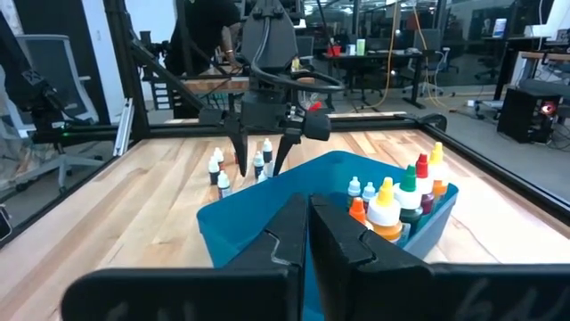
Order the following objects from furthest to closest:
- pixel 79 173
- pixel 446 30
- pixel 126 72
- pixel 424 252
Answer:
pixel 446 30 > pixel 79 173 > pixel 126 72 > pixel 424 252

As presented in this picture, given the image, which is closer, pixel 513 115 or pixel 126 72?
pixel 126 72

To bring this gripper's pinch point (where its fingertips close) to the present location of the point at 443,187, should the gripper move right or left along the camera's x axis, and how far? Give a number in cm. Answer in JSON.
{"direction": "right", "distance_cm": 16.5}

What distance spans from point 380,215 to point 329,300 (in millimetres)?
182

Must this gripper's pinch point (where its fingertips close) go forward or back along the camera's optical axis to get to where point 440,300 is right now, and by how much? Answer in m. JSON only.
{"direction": "back", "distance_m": 0.074}

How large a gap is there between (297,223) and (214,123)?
1.155 ft

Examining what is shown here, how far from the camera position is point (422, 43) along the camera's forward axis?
358.1 cm

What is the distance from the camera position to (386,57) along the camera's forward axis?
3.433 meters

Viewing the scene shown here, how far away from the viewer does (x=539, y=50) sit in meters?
3.308

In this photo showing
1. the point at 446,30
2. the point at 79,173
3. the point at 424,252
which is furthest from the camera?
the point at 446,30

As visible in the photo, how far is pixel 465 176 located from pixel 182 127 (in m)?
0.678

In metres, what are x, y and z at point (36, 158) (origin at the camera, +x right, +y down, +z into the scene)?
(-2.277, -0.021, 2.638)

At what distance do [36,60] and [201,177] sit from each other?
8.636 ft

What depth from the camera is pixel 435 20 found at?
3.678 metres

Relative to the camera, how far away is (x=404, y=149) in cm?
63.5

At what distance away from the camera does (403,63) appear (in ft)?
12.567

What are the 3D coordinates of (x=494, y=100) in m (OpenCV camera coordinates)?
(2.912, -0.832, 3.967)

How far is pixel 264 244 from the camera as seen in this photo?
0.219ft

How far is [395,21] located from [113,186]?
148.46 inches

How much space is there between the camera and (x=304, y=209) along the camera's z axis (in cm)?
9.0

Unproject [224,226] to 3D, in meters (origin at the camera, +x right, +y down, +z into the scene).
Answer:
(-0.069, 0.077, 0.337)

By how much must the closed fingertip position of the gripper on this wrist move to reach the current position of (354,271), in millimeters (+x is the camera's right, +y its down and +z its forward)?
(4, 5, -49)

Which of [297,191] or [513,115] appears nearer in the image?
[297,191]

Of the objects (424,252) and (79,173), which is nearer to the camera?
(424,252)

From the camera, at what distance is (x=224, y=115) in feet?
1.330

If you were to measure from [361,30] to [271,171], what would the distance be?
347.7cm

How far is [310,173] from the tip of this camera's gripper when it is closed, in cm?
31.1
